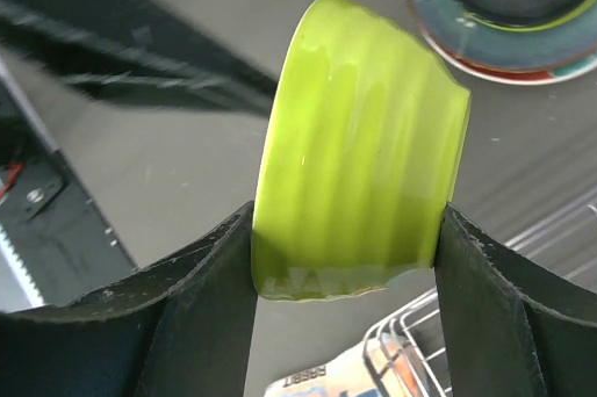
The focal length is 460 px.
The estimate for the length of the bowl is 8.4 centimetres.
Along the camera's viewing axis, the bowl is 12.0 centimetres out.
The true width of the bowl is 5.4 centimetres.
